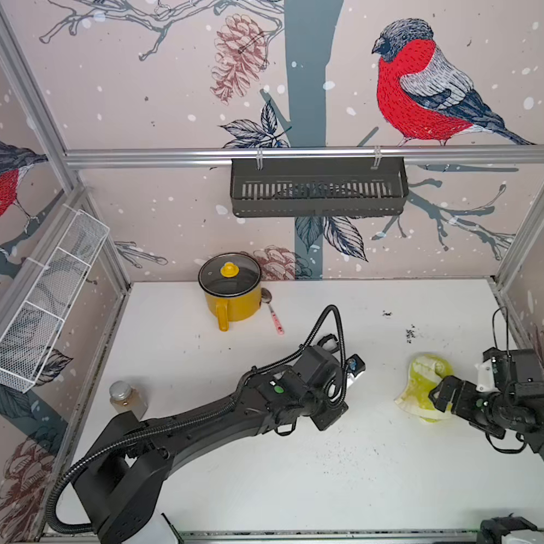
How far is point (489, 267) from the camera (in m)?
1.23
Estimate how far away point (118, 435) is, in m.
0.46
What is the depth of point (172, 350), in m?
1.08
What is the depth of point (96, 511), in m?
0.44
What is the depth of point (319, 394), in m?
0.72
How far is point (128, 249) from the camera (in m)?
1.18
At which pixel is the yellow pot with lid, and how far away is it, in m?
(229, 281), 1.087 m
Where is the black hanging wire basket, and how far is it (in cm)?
(375, 186), 95.7 cm
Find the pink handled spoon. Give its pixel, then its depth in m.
(266, 295), 1.187 m
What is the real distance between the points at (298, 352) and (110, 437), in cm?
31.1
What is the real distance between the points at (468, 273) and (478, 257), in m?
0.07
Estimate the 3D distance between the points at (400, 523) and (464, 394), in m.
0.31
